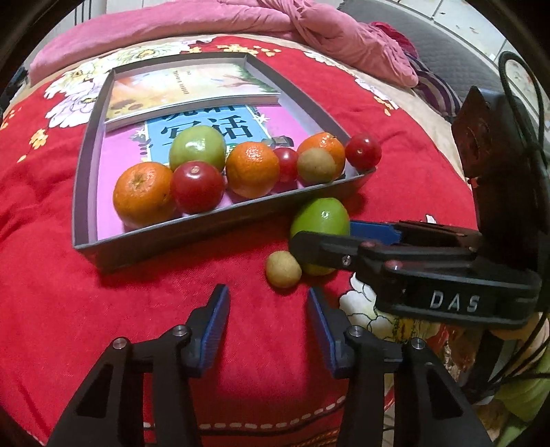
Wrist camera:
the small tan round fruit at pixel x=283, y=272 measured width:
2.2 centimeters
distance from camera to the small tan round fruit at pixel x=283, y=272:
12.6 centimeters
